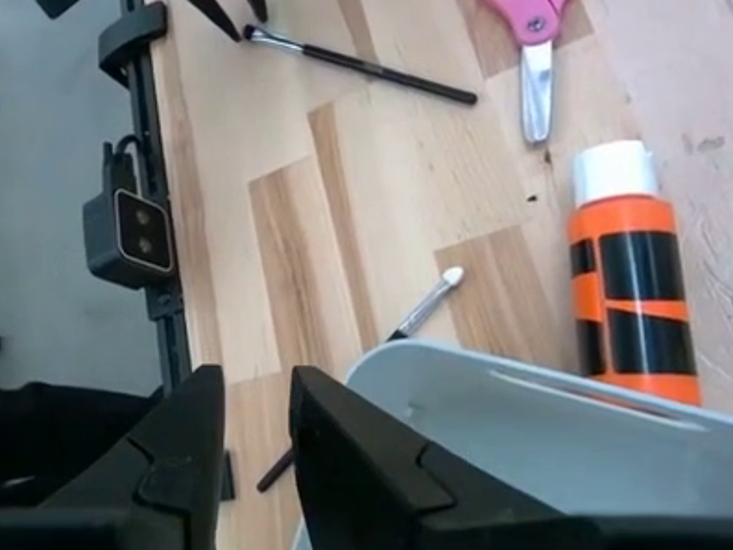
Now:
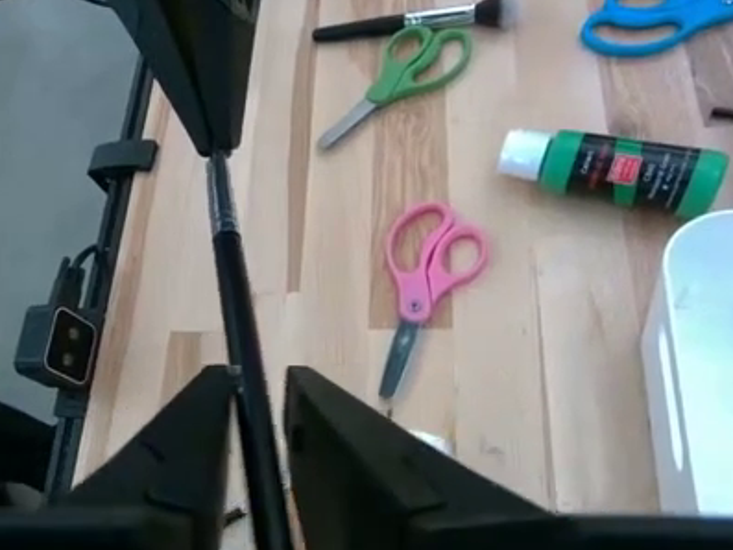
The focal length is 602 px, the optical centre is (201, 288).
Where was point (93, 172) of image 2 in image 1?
[105, 65]
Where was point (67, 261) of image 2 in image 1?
[109, 147]
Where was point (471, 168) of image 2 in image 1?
out of view
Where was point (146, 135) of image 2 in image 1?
[149, 0]
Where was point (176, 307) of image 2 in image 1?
[244, 153]
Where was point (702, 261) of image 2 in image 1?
out of view
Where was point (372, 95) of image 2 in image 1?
out of view
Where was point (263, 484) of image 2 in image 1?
on the gripper
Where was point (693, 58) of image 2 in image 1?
out of view
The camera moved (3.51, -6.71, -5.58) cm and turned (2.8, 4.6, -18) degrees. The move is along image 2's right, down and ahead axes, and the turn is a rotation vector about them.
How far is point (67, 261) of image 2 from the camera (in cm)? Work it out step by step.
Same point in image 1: (109, 147)
Lens distortion: small
With the camera's turn undone = (109, 147) rotated by (-2.8, -4.6, 18) degrees = (105, 147)
Disparity in y = 147 - 261 = -114 px
Pixels from centre = 147 - 288 = -141 px
Depth = (focal length · move down - pixels from centre · move ahead) / disparity = (602 · (-6.71) - (-141) · (-5.58)) / (-114) = (-4039.42 - 786.78) / (-114) = -4826.2 / (-114) = 42.3 cm
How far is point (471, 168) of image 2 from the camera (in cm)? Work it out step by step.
Same point in image 1: out of view, so can't triangulate
Estimated depth ≈ 37.0 cm
